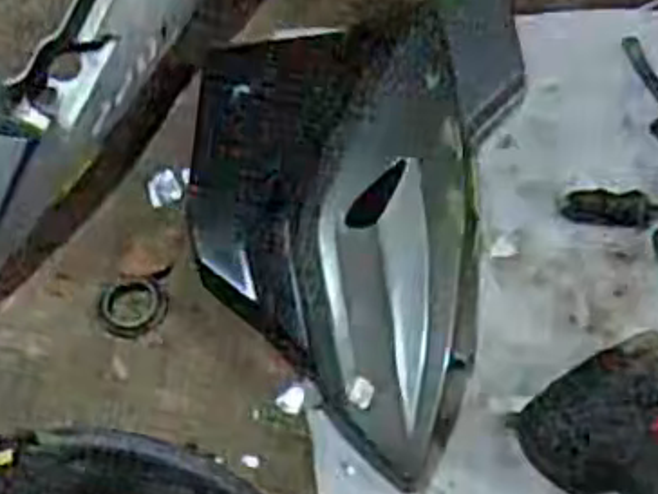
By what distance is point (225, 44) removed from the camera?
32.43 inches

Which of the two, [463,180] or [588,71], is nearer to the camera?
[463,180]

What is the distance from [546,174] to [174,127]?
28.6cm

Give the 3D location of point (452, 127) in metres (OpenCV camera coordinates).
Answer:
(0.091, -0.087, 0.783)

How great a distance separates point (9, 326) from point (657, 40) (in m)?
0.56

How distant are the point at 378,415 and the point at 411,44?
291mm

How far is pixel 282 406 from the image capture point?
721mm

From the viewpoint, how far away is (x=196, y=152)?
0.79m

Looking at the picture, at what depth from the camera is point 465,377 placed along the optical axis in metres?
0.75

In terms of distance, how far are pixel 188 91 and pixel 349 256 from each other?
196 millimetres

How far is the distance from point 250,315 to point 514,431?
0.20 m

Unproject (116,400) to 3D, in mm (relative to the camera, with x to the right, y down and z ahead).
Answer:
(-147, 106, 729)

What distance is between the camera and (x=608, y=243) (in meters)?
0.80

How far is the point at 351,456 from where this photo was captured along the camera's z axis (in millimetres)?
702

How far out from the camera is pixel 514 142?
0.83 m

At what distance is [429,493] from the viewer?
2.302ft

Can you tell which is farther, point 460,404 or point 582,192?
point 582,192

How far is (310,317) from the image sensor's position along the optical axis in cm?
72.6

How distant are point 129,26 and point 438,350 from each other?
1.052 ft

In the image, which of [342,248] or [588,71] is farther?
[588,71]

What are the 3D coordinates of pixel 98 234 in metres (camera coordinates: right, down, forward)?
(-0.169, -0.009, 0.778)
